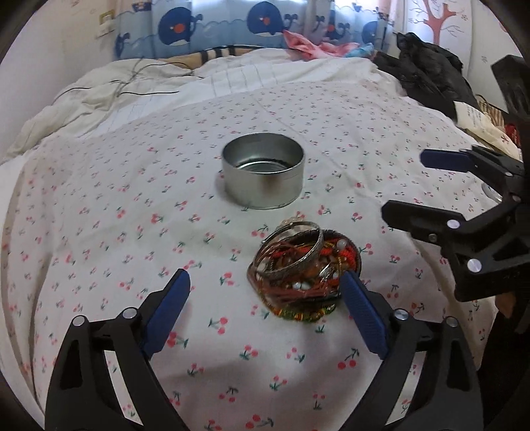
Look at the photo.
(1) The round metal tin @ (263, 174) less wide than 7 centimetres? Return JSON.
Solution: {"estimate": false}
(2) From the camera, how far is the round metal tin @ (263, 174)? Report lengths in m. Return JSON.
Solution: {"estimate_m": 0.198}
